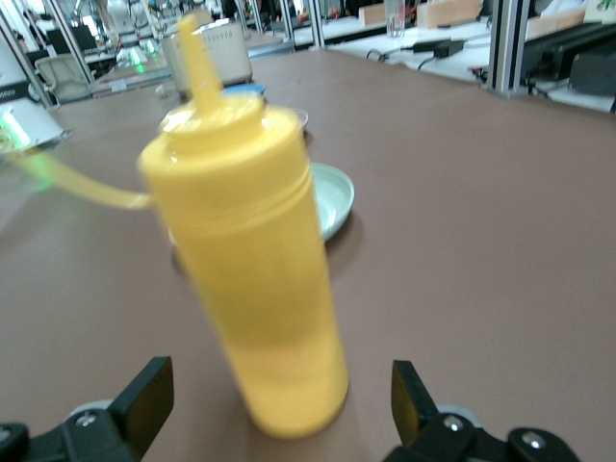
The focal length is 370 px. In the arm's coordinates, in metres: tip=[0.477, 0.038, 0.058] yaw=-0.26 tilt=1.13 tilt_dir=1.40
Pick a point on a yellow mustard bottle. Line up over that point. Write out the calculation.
Yellow mustard bottle: at (225, 167)
Where the gripper would land: (285, 368)
Offset right in the picture ≈ 0.002 m
Offset up in the picture ≈ 0.006 m
Picture right, in the arm's axes = (cos(yaw), sin(yaw)) = (cos(-0.26), sin(-0.26)) = (0.966, -0.257)
Picture up, in the arm's axes = (-sin(yaw), cos(yaw)) = (0.257, 0.966)
Move = offset right × picture right + offset up × picture up = 0.002 × (0.966, -0.257) + 0.006 × (0.257, 0.966) = (0.003, 0.005) m
Goal = tip + move = (0.477, 0.038) + (0.003, 0.005) = (0.480, 0.043) m
Distance to move = √(0.003² + 0.005²) = 0.006 m
Already lined up (within 0.02 m)? 0.006 < 0.02, so yes
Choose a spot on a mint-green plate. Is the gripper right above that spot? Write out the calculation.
Mint-green plate: at (334, 190)
Where the gripper would land: (285, 368)
Offset right in the picture ≈ 0.032 m
Offset up in the picture ≈ 0.277 m
Picture right, in the arm's axes = (cos(yaw), sin(yaw)) = (cos(-0.26), sin(-0.26)) = (0.966, -0.257)
Picture up, in the arm's axes = (-sin(yaw), cos(yaw)) = (0.257, 0.966)
Move = offset right × picture right + offset up × picture up = 0.032 × (0.966, -0.257) + 0.277 × (0.257, 0.966) = (0.102, 0.259) m
Goal = tip + move = (0.477, 0.038) + (0.102, 0.259) = (0.579, 0.297) m
Distance to move = √(0.102² + 0.259²) = 0.278 m
Lined up (within 0.02 m)? 0.278 ≥ 0.02, so no
